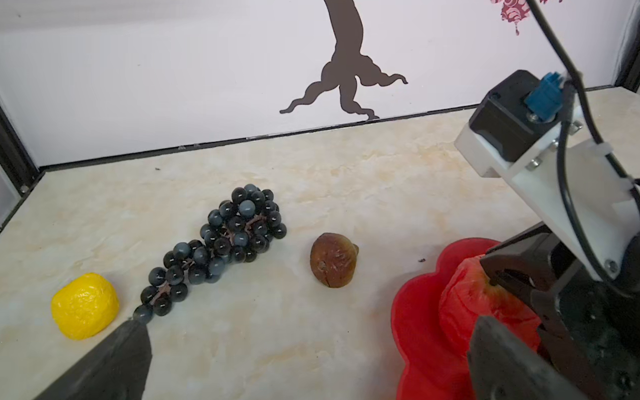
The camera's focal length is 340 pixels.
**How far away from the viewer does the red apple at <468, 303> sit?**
10.7 inches

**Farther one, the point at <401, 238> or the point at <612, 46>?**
The point at <612, 46>

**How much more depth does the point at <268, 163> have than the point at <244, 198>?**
6.0 inches

